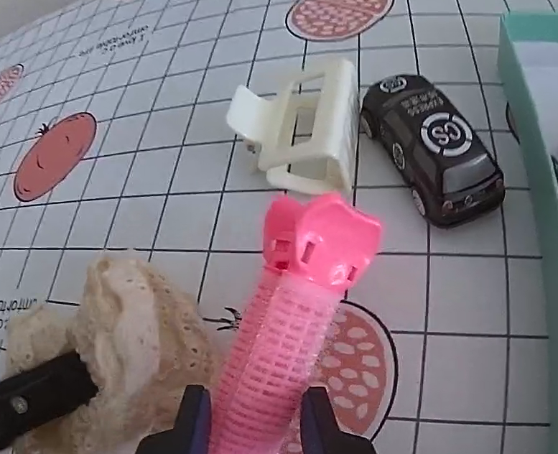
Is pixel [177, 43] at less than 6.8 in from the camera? no
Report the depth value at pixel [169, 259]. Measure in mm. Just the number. 171
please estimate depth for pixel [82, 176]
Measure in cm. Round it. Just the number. 22
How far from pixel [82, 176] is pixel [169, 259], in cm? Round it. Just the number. 9
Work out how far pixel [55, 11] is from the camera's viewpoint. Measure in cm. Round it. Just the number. 37
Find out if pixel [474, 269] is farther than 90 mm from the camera yes
